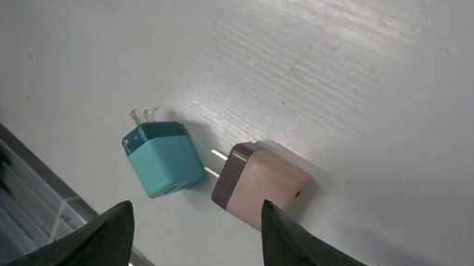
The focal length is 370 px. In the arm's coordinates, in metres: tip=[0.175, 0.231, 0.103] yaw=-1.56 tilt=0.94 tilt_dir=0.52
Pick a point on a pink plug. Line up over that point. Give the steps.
Pink plug: at (261, 189)
Going straight down, the gripper lands at: (267, 189)
Gap right in the picture ≈ -0.004 m
Gap up in the picture ≈ -0.001 m
Picture right, in the arm's axes = (cos(yaw), sin(yaw)) = (cos(-1.56), sin(-1.56)) = (0.011, -1.000)
Picture up, in the arm's axes = (-sin(yaw), cos(yaw)) = (1.000, 0.011)
Move = gap right * picture right + gap up * picture up = -0.004 * (0.011, -1.000) + (-0.001) * (1.000, 0.011) = (-0.001, 0.004) m
Target = tip + move = (0.175, 0.231) + (-0.001, 0.004) = (0.174, 0.235) m
Length of the move = sqrt((-0.001)^2 + 0.004^2) = 0.004 m
Lined up before the move (within 0.02 m)? 0.004 < 0.02, so yes
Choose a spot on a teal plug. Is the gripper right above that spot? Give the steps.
Teal plug: at (164, 158)
Going straight down, the gripper lands at: (267, 189)
Gap right in the picture ≈ -0.064 m
Gap up in the picture ≈ 0.015 m
Picture right, in the arm's axes = (cos(yaw), sin(yaw)) = (cos(-1.56), sin(-1.56)) = (0.011, -1.000)
Picture up, in the arm's axes = (-sin(yaw), cos(yaw)) = (1.000, 0.011)
Move = gap right * picture right + gap up * picture up = -0.064 * (0.011, -1.000) + 0.015 * (1.000, 0.011) = (0.014, 0.064) m
Target = tip + move = (0.175, 0.231) + (0.014, 0.064) = (0.189, 0.295) m
Length of the move = sqrt(0.014^2 + 0.064^2) = 0.066 m
Lined up (within 0.02 m)? 0.066 >= 0.02, so no
